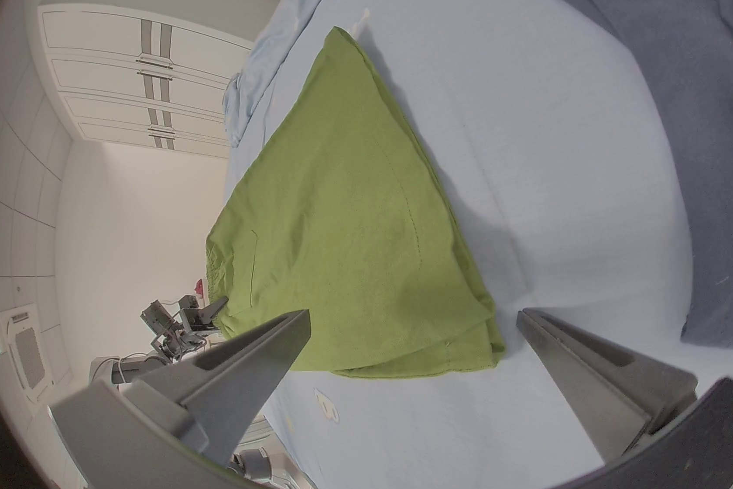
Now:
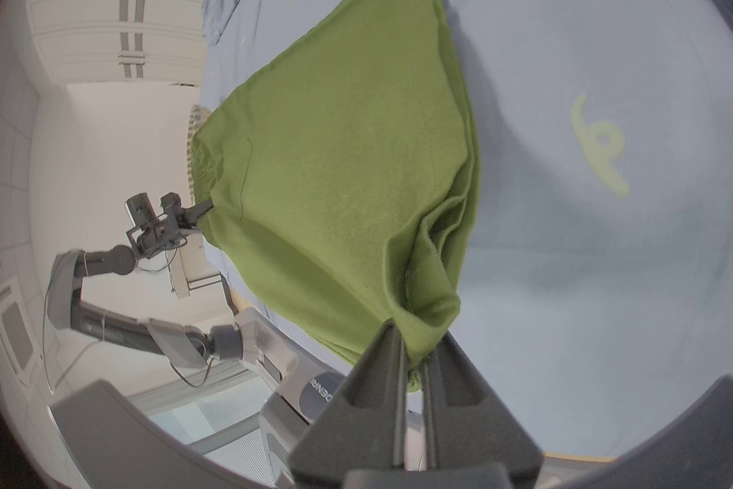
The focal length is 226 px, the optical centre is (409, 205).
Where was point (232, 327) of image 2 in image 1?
[260, 453]
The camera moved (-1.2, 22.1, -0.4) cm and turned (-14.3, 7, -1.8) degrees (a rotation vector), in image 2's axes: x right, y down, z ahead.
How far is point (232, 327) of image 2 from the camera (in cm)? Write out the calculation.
In image 1: (260, 453)
Lens distortion: too large to triangulate
Depth by eye ≈ 38.3 cm
